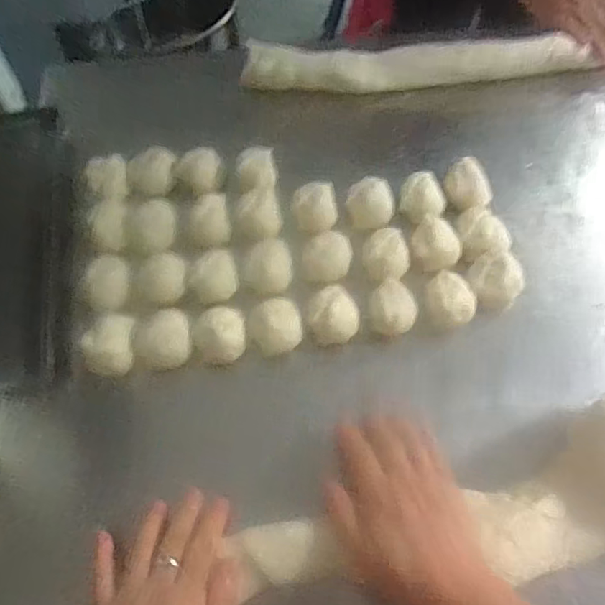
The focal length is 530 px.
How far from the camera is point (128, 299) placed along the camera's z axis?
0.525 meters

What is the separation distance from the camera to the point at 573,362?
51.1 cm

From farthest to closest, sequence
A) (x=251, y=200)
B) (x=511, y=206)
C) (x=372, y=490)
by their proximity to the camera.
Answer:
(x=511, y=206) > (x=251, y=200) > (x=372, y=490)

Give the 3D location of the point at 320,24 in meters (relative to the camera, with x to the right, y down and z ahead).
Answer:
(0.062, -0.945, 1.801)

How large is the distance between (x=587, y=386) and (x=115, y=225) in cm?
49.6

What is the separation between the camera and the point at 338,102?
662 millimetres

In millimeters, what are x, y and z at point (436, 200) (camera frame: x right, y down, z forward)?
(142, -108, 560)

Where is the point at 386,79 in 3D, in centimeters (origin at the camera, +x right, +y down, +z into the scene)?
(10.3, -27.6, 65.4)

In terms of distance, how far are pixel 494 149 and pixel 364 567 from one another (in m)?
0.498

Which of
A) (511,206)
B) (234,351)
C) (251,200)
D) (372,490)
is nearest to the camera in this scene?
(372,490)

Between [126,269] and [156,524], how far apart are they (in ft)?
0.814

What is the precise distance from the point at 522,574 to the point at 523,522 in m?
0.036

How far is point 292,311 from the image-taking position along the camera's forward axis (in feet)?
1.652

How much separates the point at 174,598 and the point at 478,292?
372 mm

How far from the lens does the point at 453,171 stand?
1.883 ft

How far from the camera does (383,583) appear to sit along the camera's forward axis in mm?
366

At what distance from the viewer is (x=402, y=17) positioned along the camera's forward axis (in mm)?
1034

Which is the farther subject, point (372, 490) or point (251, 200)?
point (251, 200)

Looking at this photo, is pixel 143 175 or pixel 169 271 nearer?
pixel 169 271

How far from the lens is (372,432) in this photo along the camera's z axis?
438mm

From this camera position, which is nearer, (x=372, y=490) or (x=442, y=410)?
(x=372, y=490)

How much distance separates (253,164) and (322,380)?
242 mm

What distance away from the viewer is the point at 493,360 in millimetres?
514
